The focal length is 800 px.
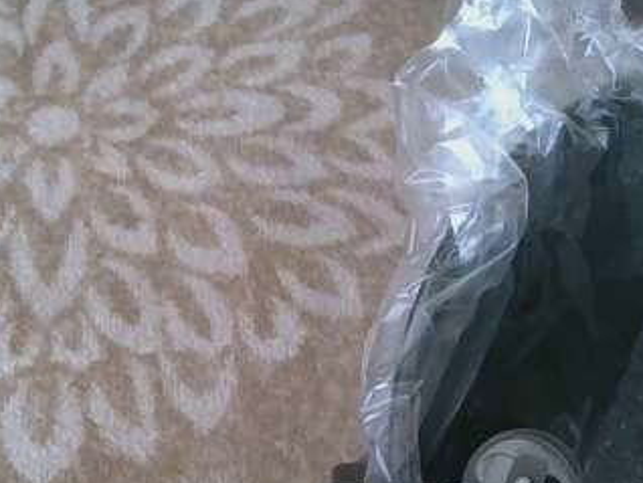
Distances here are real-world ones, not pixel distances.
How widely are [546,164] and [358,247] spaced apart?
0.952ft

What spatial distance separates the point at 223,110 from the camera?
0.516 m

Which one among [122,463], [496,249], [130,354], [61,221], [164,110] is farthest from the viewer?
[164,110]

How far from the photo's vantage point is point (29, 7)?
55.0cm

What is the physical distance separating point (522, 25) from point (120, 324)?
308 millimetres

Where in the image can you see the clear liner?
(522,63)

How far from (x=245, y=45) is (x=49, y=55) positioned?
0.127 metres

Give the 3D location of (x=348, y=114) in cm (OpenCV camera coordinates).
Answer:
(1.8, -8.1, 52.0)

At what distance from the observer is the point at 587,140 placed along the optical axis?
0.188m

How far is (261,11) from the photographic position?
0.561 meters

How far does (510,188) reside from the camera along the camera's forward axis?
6.97 inches

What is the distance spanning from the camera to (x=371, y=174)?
49.8cm

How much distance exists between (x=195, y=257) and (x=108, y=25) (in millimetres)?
189

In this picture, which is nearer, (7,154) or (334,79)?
(7,154)

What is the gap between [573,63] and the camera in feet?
0.617

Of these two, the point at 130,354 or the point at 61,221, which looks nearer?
the point at 130,354

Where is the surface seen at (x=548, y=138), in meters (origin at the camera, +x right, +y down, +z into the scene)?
(0.052, -0.024, 0.183)

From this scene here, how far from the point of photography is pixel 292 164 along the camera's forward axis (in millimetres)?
499
